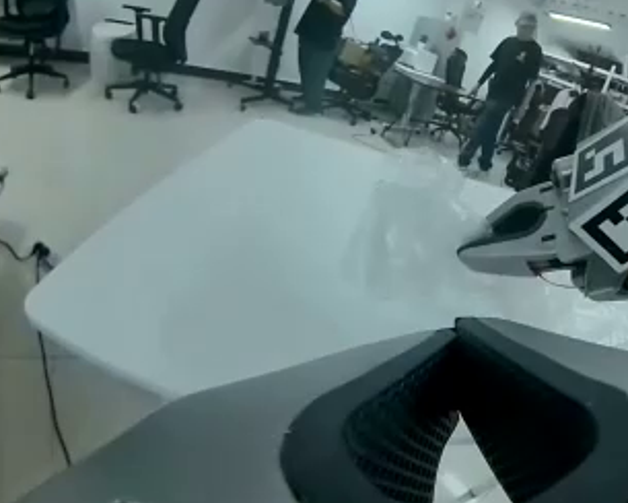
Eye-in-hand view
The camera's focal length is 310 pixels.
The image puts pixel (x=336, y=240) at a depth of 43.7 cm.
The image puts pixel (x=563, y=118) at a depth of 117.7 cm.
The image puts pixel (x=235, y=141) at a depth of 59.6 cm.
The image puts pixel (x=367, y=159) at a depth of 66.1 cm.
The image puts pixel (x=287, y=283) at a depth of 36.7 cm.
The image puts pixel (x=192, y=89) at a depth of 290.8 cm.
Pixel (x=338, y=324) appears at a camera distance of 33.4 cm.
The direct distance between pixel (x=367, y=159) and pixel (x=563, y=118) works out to 137.3 cm.
